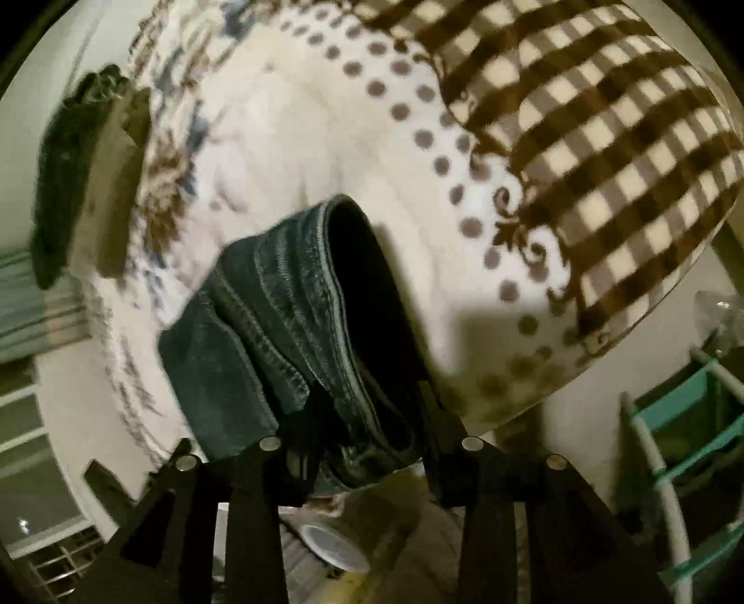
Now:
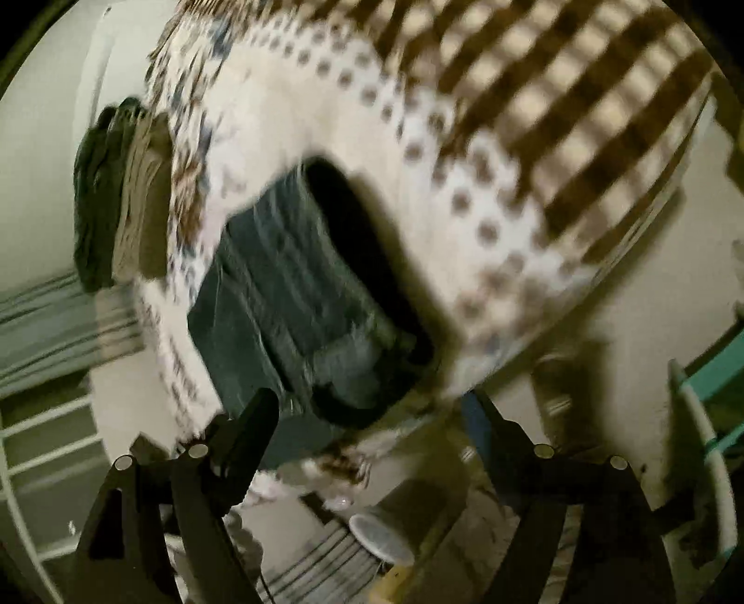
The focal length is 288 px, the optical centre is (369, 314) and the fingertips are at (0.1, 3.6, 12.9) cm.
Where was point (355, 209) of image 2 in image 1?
[381, 271]
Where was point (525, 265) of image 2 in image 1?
[550, 357]
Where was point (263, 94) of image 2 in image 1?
[286, 99]
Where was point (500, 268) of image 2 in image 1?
[530, 358]
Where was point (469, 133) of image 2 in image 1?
[534, 225]
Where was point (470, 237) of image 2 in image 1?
[509, 327]
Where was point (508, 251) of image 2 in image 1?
[540, 344]
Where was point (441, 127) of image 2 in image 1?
[504, 202]
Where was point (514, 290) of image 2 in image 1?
[535, 375]
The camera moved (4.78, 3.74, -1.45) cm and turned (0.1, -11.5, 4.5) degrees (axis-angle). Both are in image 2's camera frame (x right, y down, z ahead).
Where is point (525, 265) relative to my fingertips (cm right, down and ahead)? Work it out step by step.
Same point in image 1: (550, 357)
Lens distortion: too large to triangulate
Depth ≈ 12.3 cm
Right of the camera ≈ 7.5 cm
Down from the camera ≈ -2.3 cm
Offset = (right, down, depth) - fingertips = (7.5, -2.3, 12.3) - (0.1, 3.6, 12.9) = (7.4, -5.9, -0.6) cm
Between the fingers? no
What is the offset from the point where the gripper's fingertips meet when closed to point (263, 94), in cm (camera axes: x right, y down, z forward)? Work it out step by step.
Same point in image 1: (286, 99)
Lens distortion: too large to triangulate
Depth ≈ 16.4 cm
Right of the camera ≈ -8.3 cm
Down from the camera ≈ -17.2 cm
Offset = (right, down, depth) - fingertips = (-8.3, -17.2, 16.4) - (0.1, 3.6, 12.9) = (-8.4, -20.8, 3.5) cm
Between the fingers? no
